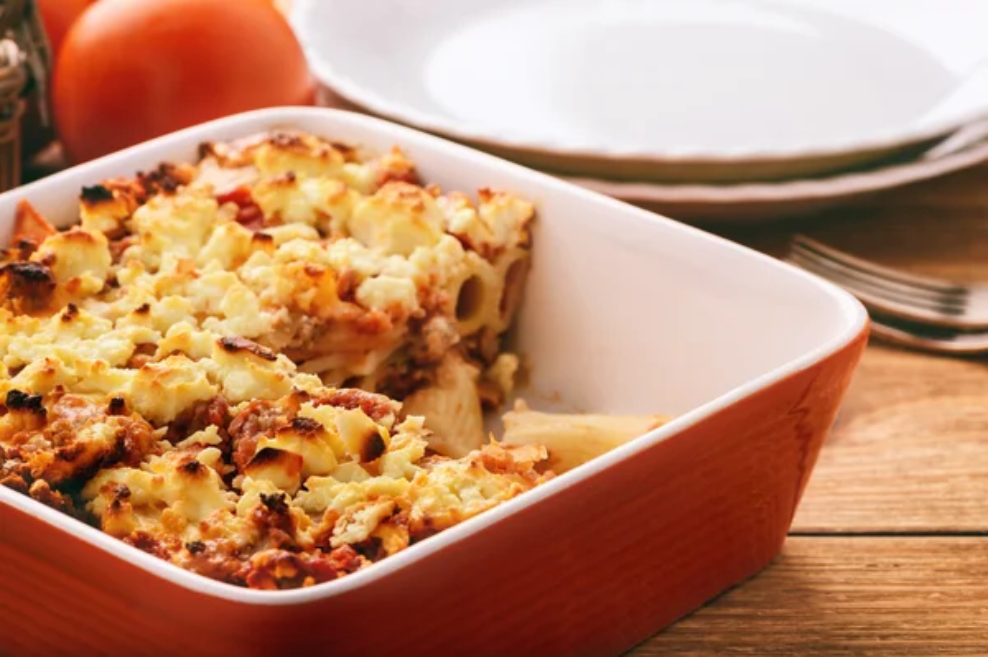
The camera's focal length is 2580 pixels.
> How wide must the gripper open to fit around the tube pasta at (573, 433)?
13 millimeters.
